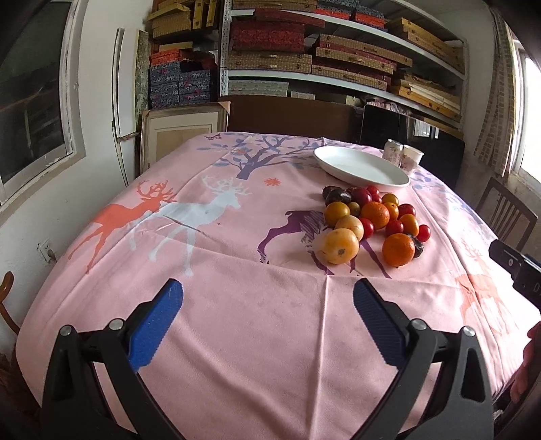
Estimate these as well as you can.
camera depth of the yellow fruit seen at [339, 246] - 8.7 in.
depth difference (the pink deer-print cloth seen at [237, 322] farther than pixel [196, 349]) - 1.1 in.
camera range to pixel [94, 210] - 37.8 in.
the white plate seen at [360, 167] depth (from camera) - 20.7 in.
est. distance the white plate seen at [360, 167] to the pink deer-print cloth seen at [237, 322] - 20.4 in.
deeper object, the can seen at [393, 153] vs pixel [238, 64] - Pixel [238, 64].
